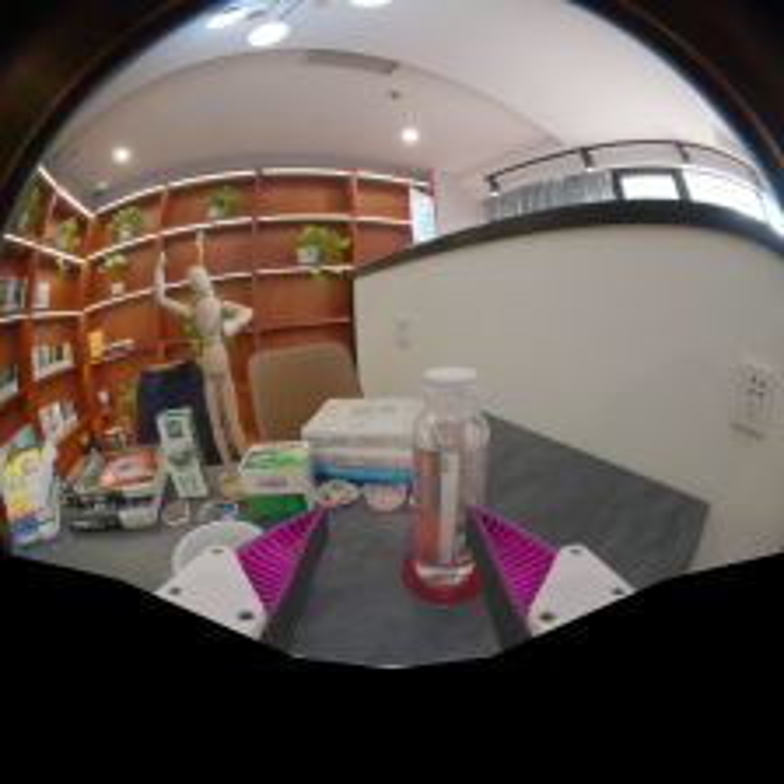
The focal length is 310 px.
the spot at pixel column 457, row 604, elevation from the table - 0 millimeters
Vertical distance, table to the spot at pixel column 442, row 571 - 33 millimeters
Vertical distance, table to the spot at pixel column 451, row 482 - 124 millimeters
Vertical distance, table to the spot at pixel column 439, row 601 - 0 millimeters
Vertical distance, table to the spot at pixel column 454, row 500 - 109 millimeters
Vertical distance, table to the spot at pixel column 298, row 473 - 62 millimeters
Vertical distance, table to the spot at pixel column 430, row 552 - 54 millimeters
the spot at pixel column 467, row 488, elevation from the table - 117 millimeters
